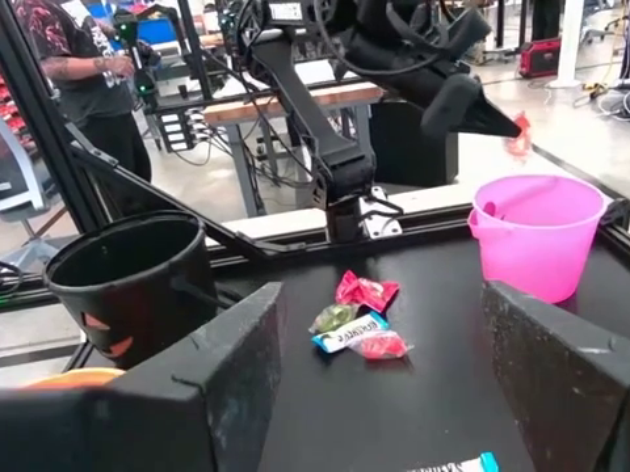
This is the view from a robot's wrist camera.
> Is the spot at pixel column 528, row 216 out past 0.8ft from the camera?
Yes
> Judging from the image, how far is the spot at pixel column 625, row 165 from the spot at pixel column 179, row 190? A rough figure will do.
10ft
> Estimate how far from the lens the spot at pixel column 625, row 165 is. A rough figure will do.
8ft
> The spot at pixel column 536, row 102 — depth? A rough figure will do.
13ft
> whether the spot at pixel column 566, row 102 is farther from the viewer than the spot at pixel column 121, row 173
Yes
